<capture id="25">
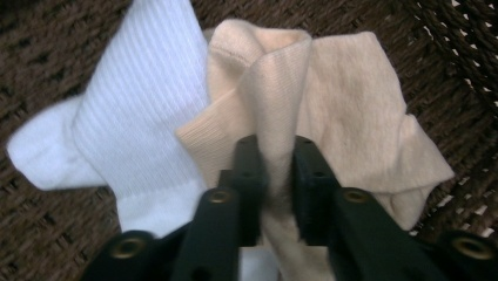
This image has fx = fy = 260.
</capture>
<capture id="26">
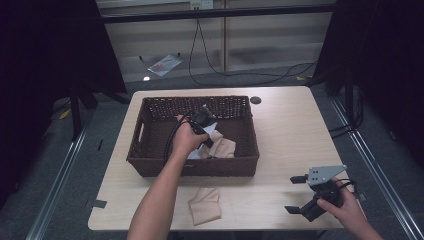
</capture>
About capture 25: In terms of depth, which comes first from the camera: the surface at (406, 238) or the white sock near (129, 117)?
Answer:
The surface at (406, 238)
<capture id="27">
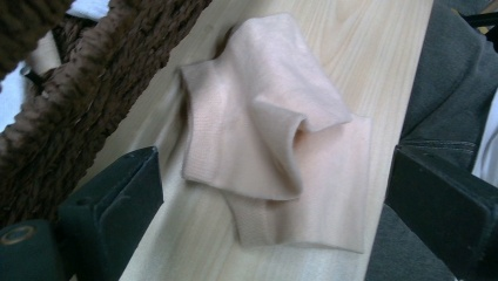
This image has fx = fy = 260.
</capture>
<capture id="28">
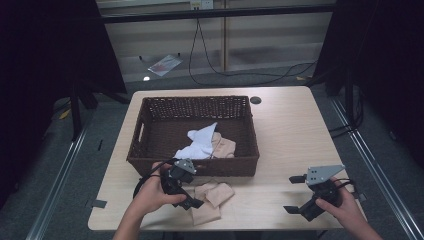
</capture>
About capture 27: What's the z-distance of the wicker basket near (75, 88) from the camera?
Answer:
8.2 cm
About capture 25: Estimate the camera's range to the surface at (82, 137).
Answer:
10.7 cm
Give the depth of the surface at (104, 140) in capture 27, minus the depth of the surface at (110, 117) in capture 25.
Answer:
2.4 cm
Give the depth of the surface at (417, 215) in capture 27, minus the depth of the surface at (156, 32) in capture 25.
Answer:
-2.5 cm
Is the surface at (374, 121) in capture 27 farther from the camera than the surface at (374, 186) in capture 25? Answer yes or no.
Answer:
Yes
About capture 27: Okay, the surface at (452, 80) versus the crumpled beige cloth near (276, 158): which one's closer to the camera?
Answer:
The crumpled beige cloth near (276, 158)
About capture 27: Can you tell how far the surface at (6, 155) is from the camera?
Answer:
7.1 cm
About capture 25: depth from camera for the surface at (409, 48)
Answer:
16.5 cm
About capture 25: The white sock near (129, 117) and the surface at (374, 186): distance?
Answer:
12.1 cm
